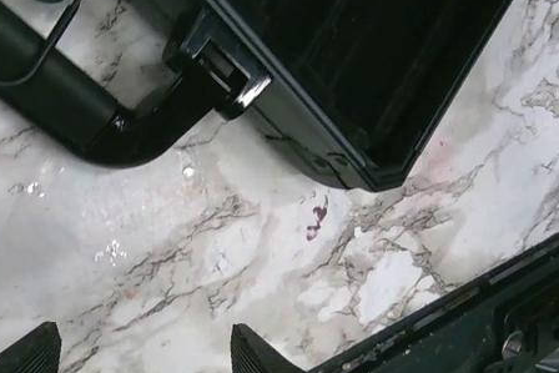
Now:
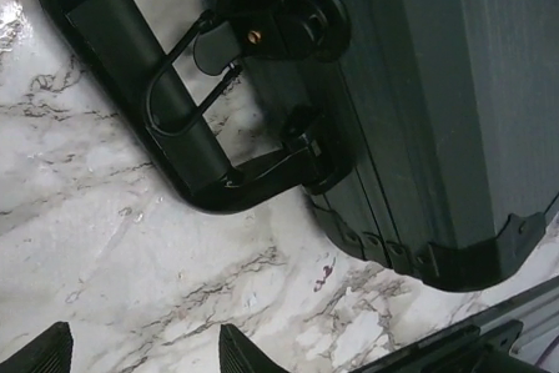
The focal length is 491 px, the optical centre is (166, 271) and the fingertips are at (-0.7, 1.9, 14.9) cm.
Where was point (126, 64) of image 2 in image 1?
out of view
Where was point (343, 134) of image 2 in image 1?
[238, 31]
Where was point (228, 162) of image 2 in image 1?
[116, 102]
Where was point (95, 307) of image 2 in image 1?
[12, 301]
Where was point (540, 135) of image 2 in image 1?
out of view
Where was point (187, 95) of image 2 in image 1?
[33, 32]
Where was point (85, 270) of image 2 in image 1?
out of view
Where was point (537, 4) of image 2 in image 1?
out of view
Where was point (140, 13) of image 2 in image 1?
out of view
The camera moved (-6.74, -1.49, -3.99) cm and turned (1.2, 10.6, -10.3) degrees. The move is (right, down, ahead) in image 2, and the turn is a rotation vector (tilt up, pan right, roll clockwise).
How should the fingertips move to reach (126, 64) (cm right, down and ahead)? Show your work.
Same point in image 1: out of view, so can't triangulate
Depth by eye ≈ 17.4 cm
Right of the camera = (x − centre x) × depth / focal length = (126 − 166) × 17.4 / 491 = -1.4 cm
Down from the camera = (y − centre y) × depth / focal length = (64 − 271) × 17.4 / 491 = -7.3 cm
Offset = (right, down, depth) − fingertips = (-1.4, -7.3, 17.4) − (-0.7, 1.9, 14.9) = (-0.7, -9.2, 2.5) cm
Between the fingers? no
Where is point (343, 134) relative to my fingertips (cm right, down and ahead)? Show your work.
Same point in image 1: (238, 31)
Lens distortion: small
Without the rotation = (238, 31) rotated by (-1.2, -10.6, 10.3) degrees = (187, 56)
Disparity in x = 187 − 343 = -156 px
Pixels from centre = 187 − 166 = 21 px
Depth = (focal length × move right − pixels from centre × move ahead) / disparity = (491 × (-6.74) − 21 × (-3.99)) / (-156) = (-3309.34 − (-83.79)) / (-156) = -3225.55 / (-156) = 20.7 cm
Right of the camera = (x − centre x) × depth / focal length = (343 − 166) × 20.7 / 491 = 7.5 cm
Down from the camera = (y − centre y) × depth / focal length = (134 − 271) × 20.7 / 491 = -5.8 cm
Offset = (right, down, depth) − fingertips = (7.5, -5.8, 20.7) − (-0.7, 1.9, 14.9) = (8.2, -7.7, 5.8) cm
Between the fingers? no
